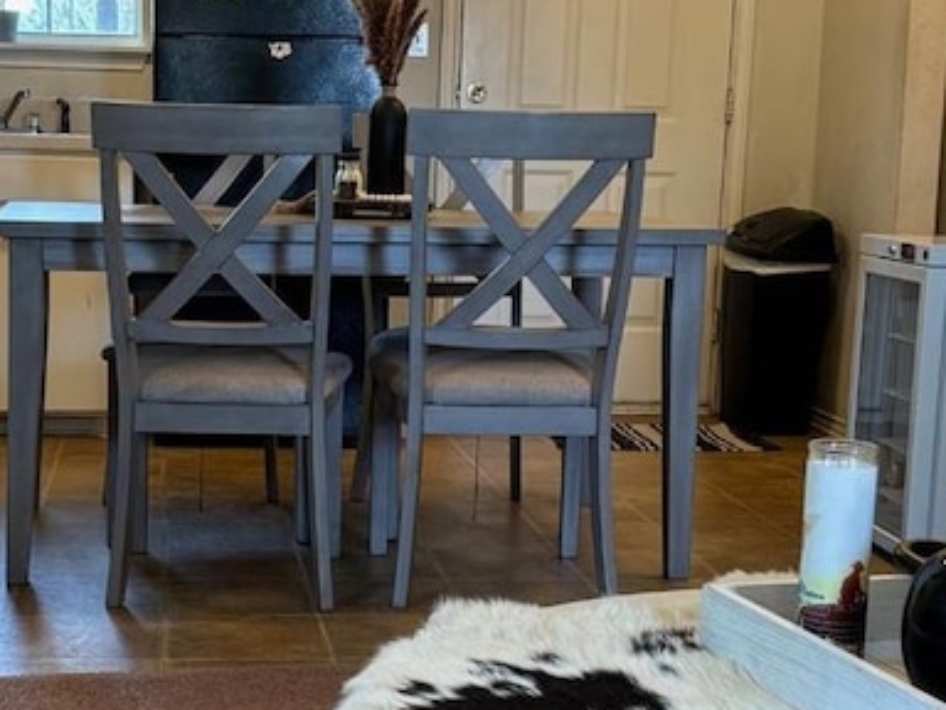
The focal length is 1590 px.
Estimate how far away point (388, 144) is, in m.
3.641
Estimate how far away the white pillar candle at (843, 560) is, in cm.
139.3
